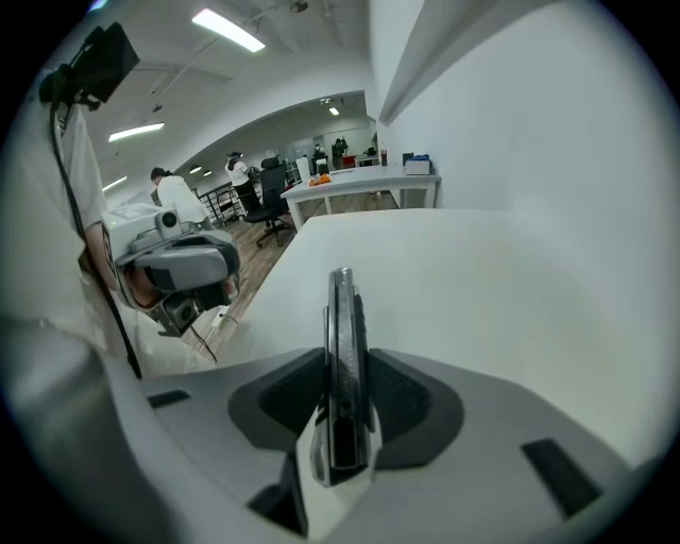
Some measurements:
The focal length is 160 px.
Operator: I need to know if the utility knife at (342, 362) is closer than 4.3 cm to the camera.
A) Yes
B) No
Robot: B
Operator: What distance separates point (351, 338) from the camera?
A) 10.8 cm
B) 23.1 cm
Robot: A
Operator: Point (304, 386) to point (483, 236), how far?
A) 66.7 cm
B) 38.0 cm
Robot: B
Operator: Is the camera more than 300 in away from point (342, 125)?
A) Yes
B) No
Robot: B
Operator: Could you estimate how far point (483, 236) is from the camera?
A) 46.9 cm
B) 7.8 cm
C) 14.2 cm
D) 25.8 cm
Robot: D
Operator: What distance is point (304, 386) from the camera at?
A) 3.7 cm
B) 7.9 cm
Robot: B
